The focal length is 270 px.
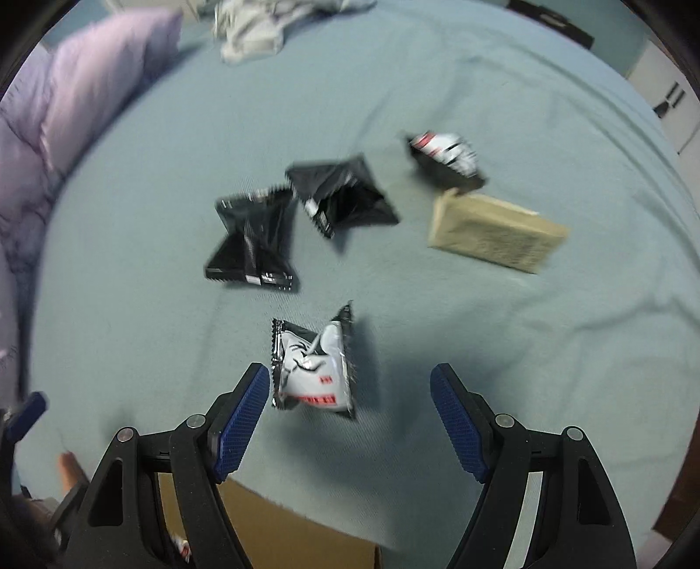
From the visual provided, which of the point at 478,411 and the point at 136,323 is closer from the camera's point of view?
the point at 478,411

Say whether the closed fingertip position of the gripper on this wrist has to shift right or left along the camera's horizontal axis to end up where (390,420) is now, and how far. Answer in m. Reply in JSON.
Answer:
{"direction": "right", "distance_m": 0.021}

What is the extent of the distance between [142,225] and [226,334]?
0.478ft

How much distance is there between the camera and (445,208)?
0.122 metres

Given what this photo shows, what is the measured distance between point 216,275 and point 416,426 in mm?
145

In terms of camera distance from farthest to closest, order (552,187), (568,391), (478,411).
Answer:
(552,187)
(568,391)
(478,411)

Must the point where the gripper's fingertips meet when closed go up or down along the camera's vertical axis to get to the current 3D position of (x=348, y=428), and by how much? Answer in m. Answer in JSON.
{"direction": "down", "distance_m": 0.038}

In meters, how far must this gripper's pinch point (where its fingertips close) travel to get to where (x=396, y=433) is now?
0.048

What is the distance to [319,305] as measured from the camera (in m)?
0.155

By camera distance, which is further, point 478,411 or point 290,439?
point 290,439

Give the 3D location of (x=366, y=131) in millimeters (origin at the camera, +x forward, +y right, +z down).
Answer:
(176, 13, -125)

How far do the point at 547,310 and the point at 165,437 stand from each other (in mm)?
203

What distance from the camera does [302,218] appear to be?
167mm

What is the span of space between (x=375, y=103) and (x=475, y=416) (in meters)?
0.228

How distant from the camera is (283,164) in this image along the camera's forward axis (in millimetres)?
178

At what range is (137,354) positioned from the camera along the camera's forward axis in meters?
0.163

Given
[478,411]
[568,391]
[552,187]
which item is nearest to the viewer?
[478,411]

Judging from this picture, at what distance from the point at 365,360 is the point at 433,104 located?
0.688 feet

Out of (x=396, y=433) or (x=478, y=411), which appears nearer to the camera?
(x=478, y=411)

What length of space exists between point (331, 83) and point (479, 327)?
0.794 ft

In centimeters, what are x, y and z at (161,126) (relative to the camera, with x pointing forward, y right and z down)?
(21.7, -22.9, -20.7)

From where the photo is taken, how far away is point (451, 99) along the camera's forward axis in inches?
6.96

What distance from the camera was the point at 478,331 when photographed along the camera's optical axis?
14.2 cm

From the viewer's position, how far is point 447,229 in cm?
13.5

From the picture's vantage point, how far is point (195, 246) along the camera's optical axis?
17.3 centimetres

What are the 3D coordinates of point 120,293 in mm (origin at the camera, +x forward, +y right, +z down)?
(176, -205, -3)

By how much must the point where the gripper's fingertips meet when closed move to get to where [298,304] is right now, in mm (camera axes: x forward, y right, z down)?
(27, -31, -32)
